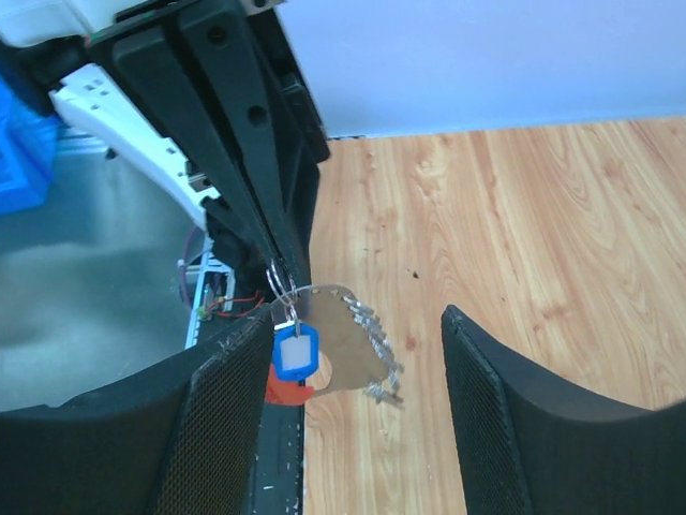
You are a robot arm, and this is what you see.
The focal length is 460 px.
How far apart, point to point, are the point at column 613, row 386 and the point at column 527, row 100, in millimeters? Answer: A string stretched from the point at column 613, row 386 to the point at column 527, row 100 would measure 473 mm.
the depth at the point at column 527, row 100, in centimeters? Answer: The point at column 527, row 100 appears at a camera distance of 72.3 cm.
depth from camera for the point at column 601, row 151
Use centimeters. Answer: Along the camera's viewing axis, the point at column 601, row 151 is 64.6 cm out.
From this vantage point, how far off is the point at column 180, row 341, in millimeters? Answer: Along the camera's viewing axis, the point at column 180, row 341 is 530 mm out.
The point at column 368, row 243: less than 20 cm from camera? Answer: No
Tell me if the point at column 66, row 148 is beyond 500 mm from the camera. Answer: Yes
